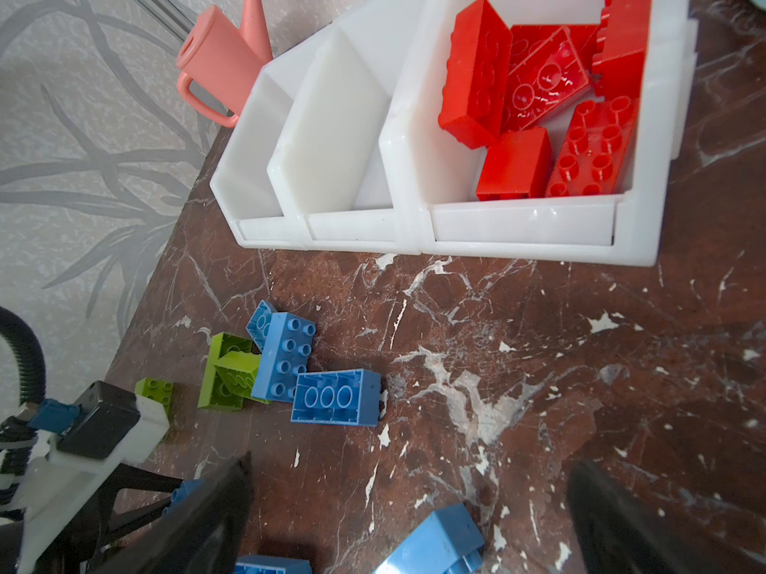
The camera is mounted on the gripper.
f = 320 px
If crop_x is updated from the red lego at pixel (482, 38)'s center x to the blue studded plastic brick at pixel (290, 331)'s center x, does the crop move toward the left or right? left
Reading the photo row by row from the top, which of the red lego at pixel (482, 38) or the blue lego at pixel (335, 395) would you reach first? the red lego
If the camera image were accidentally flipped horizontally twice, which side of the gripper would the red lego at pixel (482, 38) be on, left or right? right
